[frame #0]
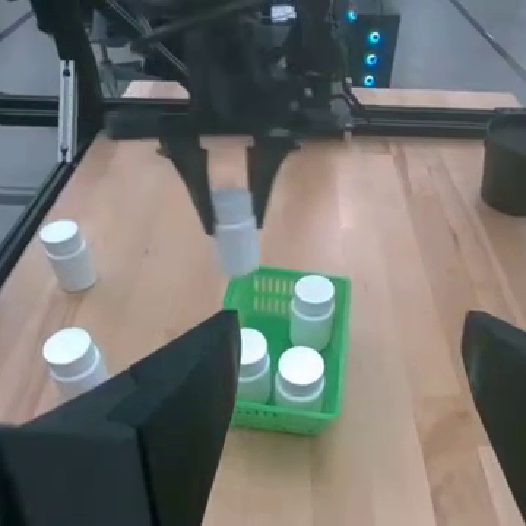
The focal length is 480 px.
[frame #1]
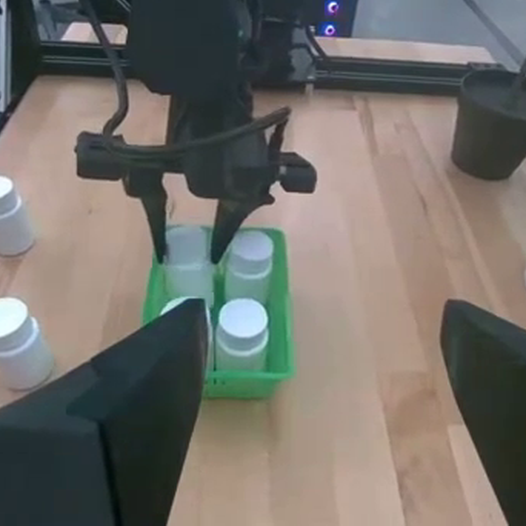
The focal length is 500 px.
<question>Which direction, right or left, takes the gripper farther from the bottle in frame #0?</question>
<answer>Right</answer>
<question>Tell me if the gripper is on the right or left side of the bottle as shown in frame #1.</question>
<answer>Right</answer>
